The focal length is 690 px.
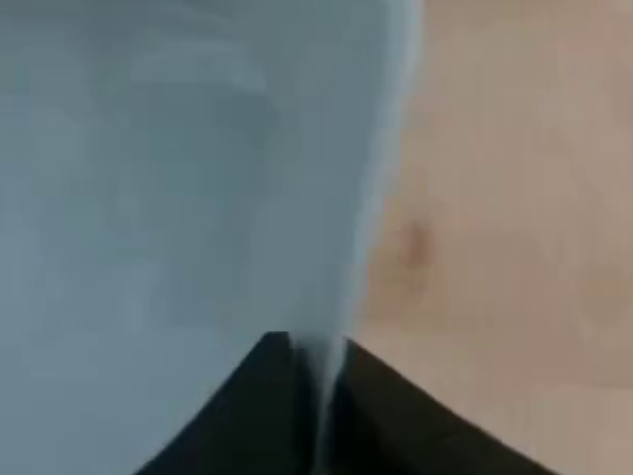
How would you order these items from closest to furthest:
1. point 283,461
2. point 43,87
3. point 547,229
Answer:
point 283,461
point 43,87
point 547,229

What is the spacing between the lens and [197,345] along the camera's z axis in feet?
0.535

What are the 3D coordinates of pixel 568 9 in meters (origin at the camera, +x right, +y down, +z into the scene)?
(0.059, -0.054, 0.171)

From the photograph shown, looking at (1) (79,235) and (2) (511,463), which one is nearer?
(2) (511,463)

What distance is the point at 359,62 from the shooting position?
161 millimetres

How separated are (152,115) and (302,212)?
0.042m

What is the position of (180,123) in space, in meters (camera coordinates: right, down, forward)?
(-0.032, -0.027, 0.158)

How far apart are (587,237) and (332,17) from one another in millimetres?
84

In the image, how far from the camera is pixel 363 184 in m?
0.166

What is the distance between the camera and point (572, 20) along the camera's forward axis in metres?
0.172

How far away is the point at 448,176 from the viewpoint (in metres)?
0.172

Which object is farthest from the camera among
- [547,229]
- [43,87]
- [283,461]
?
[547,229]

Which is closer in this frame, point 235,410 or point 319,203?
point 235,410

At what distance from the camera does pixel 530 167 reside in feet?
0.574

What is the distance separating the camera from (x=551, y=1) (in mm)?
170

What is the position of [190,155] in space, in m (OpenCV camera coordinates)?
(-0.030, -0.019, 0.159)

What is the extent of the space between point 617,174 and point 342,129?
0.231ft

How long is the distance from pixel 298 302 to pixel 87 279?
0.167 feet

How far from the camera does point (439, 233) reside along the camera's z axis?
0.568ft

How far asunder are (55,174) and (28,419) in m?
0.060

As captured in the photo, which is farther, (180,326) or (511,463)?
(180,326)

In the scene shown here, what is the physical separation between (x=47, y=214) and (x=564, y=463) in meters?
0.147

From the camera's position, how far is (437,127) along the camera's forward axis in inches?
6.67
